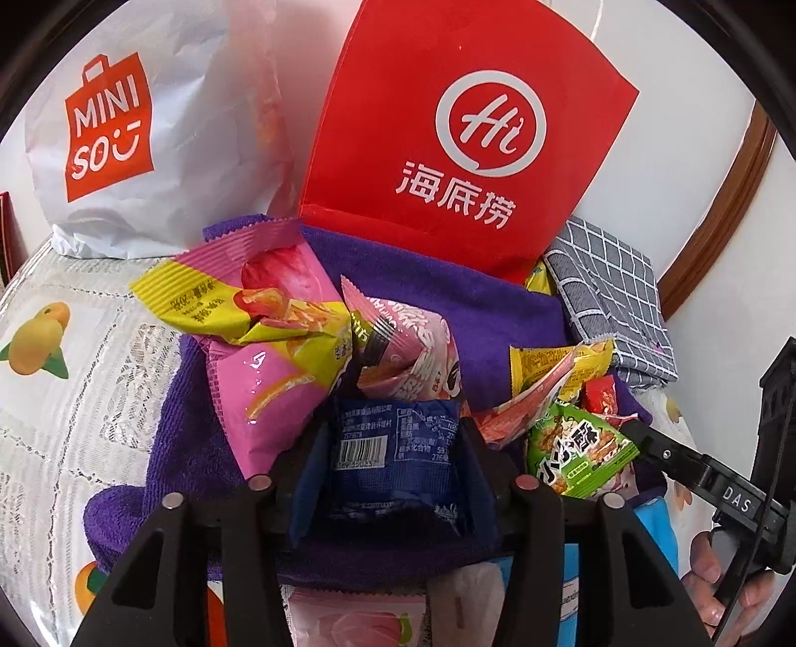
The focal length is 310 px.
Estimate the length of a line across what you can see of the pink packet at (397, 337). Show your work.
True span: about 4.1 cm
Endpoints: (356, 344), (449, 329)
Span in pixels = sqrt((449 - 356)^2 + (344 - 329)^2) = 94 px
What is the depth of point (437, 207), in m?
0.216
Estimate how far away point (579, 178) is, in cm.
19.7
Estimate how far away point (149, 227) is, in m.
0.156
